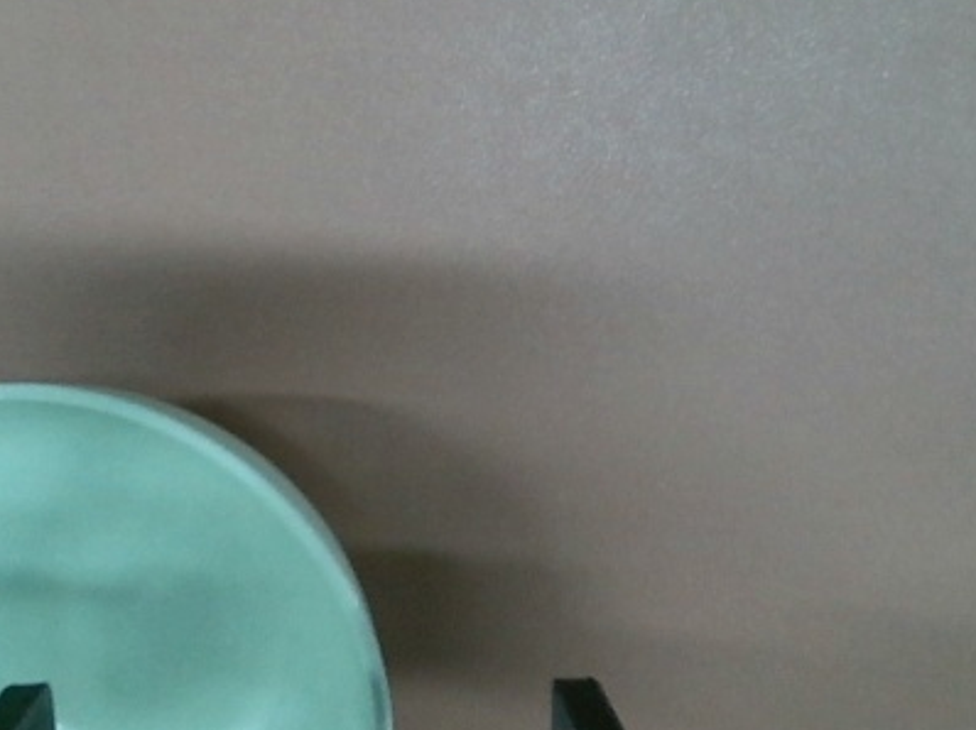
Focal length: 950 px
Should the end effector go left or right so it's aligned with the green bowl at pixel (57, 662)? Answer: left
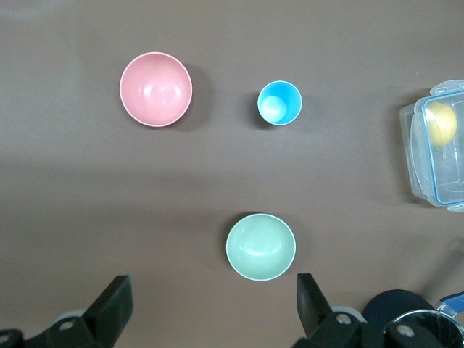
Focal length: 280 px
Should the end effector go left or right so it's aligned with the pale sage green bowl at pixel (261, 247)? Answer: right
